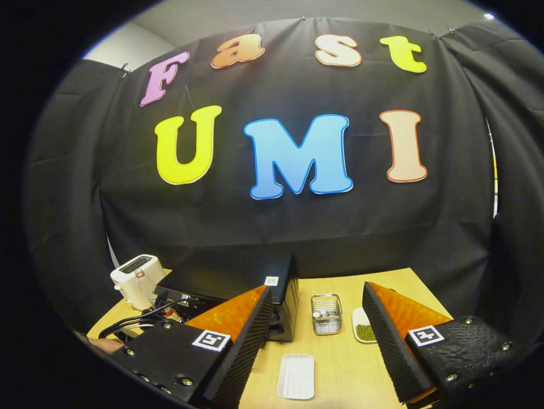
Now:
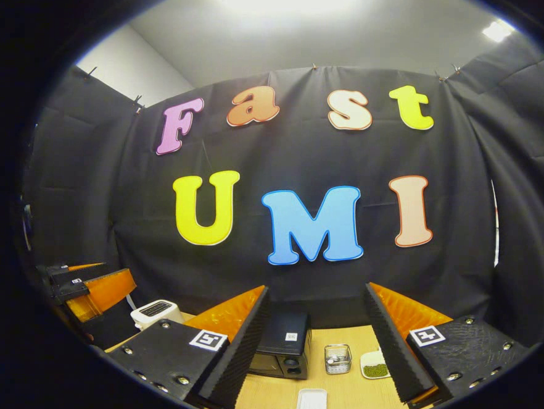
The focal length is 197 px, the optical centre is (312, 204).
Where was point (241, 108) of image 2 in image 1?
[226, 53]
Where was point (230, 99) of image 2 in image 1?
[216, 48]
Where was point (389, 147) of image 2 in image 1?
[380, 84]
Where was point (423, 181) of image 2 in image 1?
[416, 116]
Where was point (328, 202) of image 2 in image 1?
[314, 129]
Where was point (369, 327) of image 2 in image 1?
[361, 274]
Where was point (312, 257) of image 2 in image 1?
[297, 190]
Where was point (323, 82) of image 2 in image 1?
[311, 29]
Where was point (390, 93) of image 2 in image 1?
[381, 40]
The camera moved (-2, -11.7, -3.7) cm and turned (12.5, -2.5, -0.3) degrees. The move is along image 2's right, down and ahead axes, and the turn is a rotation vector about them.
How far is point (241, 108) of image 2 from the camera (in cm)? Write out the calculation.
Match in image 1: (226, 53)
Lens distortion: too large to triangulate
Estimated depth ≈ 69.1 cm
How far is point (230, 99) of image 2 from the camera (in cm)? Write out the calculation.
Match in image 1: (216, 48)
Lens distortion: too large to triangulate
Estimated depth ≈ 70.2 cm
